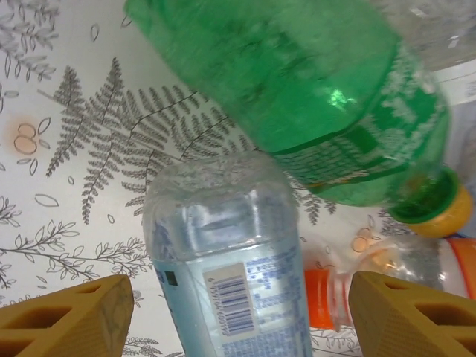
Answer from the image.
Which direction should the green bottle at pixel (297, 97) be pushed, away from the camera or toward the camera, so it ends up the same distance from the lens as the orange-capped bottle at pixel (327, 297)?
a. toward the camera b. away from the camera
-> b
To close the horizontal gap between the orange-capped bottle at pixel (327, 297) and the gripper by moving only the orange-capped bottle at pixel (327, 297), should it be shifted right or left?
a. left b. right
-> a
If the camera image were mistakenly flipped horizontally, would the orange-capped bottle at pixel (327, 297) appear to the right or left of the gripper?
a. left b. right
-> a
